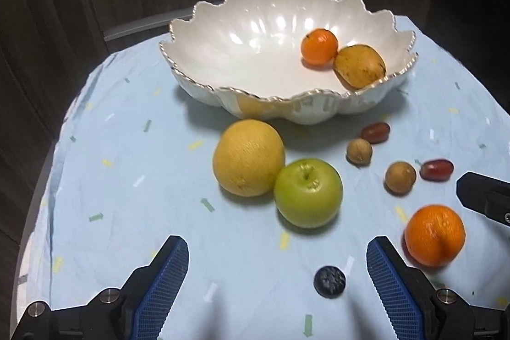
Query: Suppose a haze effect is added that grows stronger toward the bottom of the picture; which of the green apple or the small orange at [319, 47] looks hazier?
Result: the green apple
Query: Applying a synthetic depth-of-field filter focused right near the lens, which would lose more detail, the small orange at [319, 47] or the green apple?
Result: the small orange
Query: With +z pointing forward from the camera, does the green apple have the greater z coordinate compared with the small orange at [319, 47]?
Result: no
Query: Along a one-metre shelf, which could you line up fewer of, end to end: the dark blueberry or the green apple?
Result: the green apple
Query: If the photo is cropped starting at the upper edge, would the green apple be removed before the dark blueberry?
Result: yes
